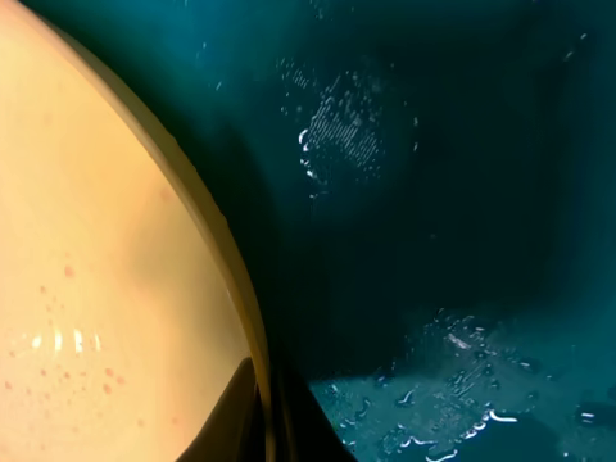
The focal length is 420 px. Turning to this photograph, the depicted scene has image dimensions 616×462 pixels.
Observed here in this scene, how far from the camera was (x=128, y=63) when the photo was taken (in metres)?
0.082

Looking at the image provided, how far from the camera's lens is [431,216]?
0.263ft

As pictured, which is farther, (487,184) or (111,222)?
(111,222)

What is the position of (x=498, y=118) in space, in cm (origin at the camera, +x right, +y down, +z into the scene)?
(3.1, -1.9, 7.2)

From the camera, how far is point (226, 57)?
77 mm

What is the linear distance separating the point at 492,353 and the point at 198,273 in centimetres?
6.5

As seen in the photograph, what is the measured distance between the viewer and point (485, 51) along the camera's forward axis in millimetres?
69

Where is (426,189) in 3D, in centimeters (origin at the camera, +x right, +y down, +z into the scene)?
(2.1, -0.8, 7.9)

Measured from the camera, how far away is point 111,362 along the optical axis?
0.369 feet

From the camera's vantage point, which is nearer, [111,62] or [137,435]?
[111,62]

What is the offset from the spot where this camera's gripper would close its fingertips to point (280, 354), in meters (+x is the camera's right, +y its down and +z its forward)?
(0.003, -0.005, 0.004)

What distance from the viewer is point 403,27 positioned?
70 mm

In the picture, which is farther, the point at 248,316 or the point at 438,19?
the point at 248,316

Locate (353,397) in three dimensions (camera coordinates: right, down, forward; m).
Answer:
(0.010, 0.039, 0.099)

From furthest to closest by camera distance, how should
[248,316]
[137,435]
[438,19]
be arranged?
[137,435] → [248,316] → [438,19]

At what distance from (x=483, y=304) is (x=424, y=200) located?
0.94 inches

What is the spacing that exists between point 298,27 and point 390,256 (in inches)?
1.81

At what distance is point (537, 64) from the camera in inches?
2.70

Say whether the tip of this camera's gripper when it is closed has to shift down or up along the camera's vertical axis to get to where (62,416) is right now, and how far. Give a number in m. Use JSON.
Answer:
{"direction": "down", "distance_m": 0.025}

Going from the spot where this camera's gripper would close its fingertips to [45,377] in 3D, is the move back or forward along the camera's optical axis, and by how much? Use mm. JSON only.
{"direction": "forward", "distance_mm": 27}

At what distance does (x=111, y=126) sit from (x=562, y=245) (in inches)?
3.63

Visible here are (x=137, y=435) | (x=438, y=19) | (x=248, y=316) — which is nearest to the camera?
(x=438, y=19)

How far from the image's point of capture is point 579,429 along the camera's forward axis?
0.295 ft

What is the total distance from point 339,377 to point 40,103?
9.4cm

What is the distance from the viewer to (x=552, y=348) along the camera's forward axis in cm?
8.5

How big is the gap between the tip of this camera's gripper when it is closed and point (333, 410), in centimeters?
1.9
